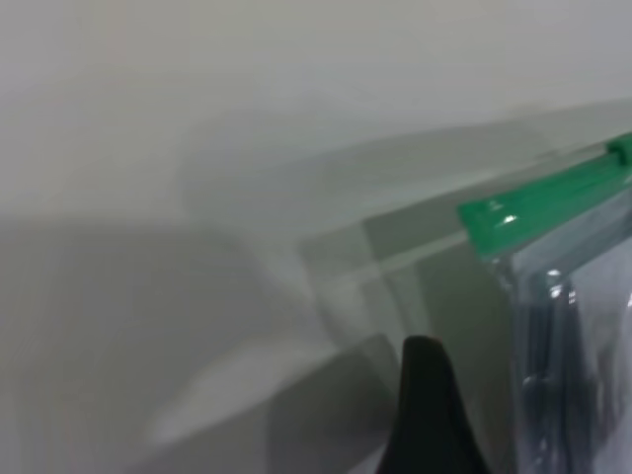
Work out whether the surface at (352, 197) or the surface at (235, 342) is the more distant one.
Options: the surface at (352, 197) | the surface at (235, 342)

the surface at (352, 197)

The surface at (267, 183) is how far from the camera?
Options: 131mm | 477mm | 250mm

131mm

What depth would a depth sensor at the camera report for the surface at (217, 201)?
Options: 36mm | 67mm | 231mm | 124mm

124mm

How far apart, point to point, are the surface at (235, 342) and the surface at (229, 317)?

5mm

What is the true 3D distance from the surface at (221, 405) to the surface at (267, 183)?
Options: 47mm | 72mm

47mm

what is distance of the surface at (298, 374) to the camera
Options: 203mm | 129mm | 83mm | 53mm

129mm

In this picture, how far from the camera is the surface at (221, 405)?
Options: 119mm | 57mm

119mm

